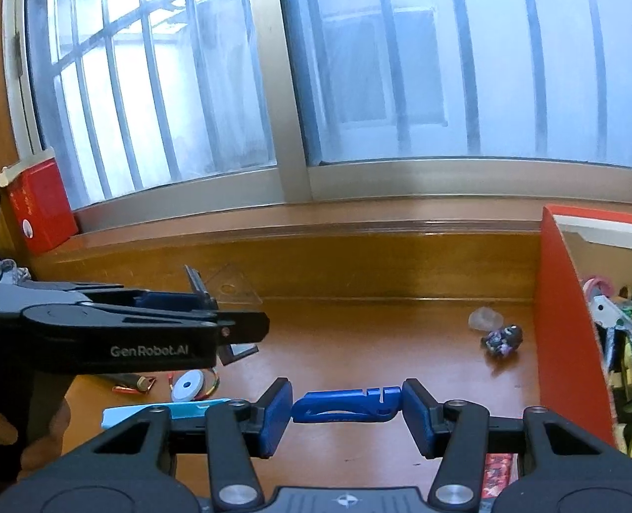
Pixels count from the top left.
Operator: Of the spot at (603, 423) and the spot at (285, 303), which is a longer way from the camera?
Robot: the spot at (285, 303)
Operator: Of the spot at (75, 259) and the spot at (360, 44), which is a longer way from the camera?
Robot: the spot at (75, 259)
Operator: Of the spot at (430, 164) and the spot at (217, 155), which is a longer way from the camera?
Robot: the spot at (217, 155)
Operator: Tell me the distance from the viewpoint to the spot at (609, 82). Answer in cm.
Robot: approx. 42.2 cm
